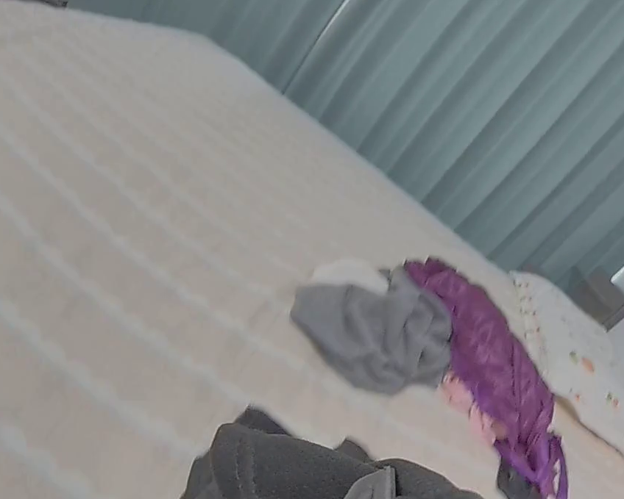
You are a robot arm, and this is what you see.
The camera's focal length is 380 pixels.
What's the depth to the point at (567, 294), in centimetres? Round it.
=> 149 cm.
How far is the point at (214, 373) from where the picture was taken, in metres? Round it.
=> 0.36 m.
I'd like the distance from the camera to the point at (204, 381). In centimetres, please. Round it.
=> 35 cm.
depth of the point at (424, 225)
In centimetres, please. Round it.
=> 116 cm.
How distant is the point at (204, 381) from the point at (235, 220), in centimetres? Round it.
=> 29 cm.
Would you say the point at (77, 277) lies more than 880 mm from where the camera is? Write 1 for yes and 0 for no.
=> 0
